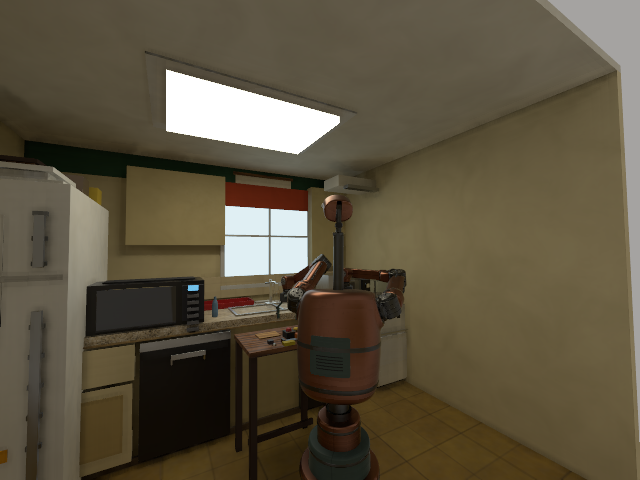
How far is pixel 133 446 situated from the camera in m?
1.94

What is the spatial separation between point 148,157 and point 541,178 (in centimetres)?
373.7

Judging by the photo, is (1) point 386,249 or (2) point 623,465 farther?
(1) point 386,249

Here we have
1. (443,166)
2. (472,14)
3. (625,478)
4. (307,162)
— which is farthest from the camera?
(307,162)

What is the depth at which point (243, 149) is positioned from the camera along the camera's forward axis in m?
2.93

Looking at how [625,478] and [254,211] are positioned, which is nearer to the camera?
[625,478]

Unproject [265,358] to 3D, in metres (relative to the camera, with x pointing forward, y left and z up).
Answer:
(2.413, 0.474, -1.031)

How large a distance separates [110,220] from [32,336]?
73.46 inches

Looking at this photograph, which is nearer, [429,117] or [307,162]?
[429,117]

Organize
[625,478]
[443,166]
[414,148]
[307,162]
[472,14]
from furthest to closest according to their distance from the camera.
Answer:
[307,162] → [414,148] → [443,166] → [625,478] → [472,14]

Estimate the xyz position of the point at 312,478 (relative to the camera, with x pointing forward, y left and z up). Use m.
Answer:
(1.227, 0.033, -1.055)

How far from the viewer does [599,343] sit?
5.666 feet

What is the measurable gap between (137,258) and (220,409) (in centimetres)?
188.1

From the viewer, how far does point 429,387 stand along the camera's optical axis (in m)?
2.83

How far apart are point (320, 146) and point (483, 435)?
290.6 centimetres

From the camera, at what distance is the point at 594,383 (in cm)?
174.5

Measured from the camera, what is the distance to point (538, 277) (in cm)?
201.4

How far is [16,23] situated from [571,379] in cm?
369.3

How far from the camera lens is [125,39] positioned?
140.2cm

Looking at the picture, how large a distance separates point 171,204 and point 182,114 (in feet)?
4.38

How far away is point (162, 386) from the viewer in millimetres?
1979

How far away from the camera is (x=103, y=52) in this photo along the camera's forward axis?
1.49 meters

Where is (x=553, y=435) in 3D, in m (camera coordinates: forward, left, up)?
(1.926, -1.622, -1.358)
